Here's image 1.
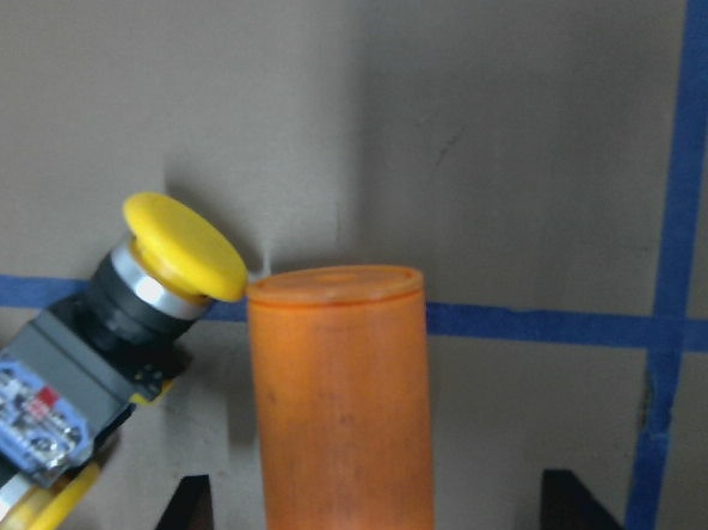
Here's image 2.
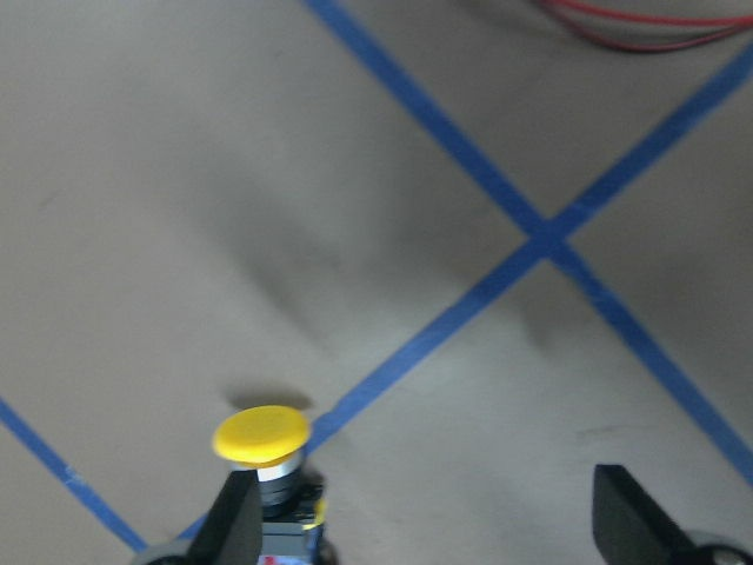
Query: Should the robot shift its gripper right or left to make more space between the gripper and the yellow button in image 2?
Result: Right.
